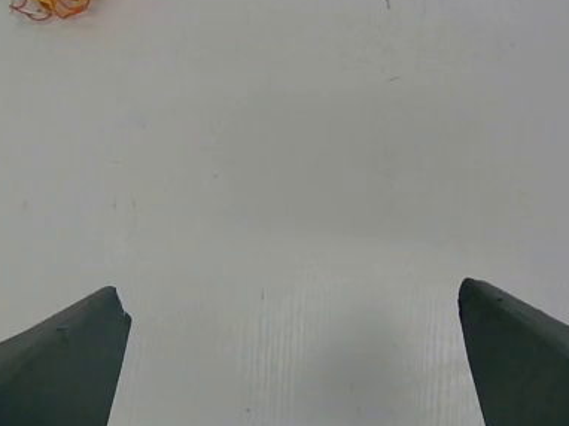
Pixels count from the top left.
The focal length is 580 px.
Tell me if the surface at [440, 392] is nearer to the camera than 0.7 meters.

Yes.

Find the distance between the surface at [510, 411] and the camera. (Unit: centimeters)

I'd estimate 11 centimeters.

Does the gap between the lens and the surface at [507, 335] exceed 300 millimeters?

No.

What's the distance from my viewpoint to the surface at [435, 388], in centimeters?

I'd estimate 42 centimeters.

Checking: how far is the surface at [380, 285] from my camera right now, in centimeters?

It's roughly 44 centimeters from the lens.

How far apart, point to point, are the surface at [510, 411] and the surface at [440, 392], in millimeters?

Roughly 323 millimeters in a straight line.

